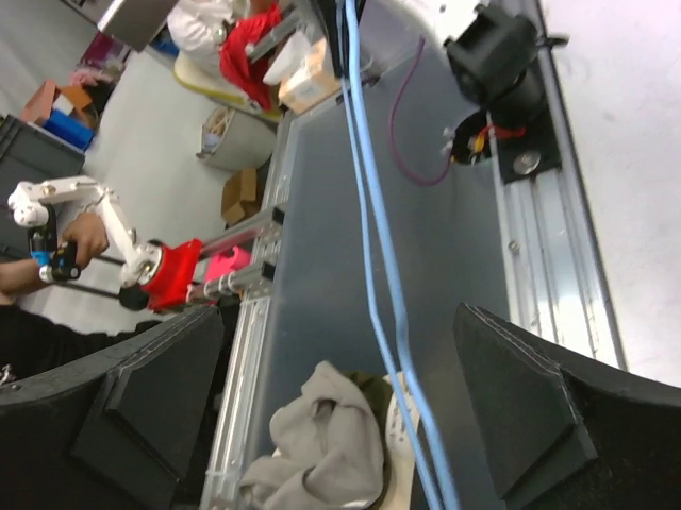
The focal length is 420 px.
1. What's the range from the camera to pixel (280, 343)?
26.5 inches
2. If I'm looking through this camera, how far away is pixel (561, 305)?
16.0 inches
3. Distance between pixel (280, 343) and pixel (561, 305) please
16.5 inches
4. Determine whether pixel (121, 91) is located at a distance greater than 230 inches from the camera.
no
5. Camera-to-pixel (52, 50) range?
95.8 inches
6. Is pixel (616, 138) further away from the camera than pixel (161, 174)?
no
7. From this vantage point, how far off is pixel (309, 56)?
34.6 inches
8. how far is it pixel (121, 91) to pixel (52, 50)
21.5 inches
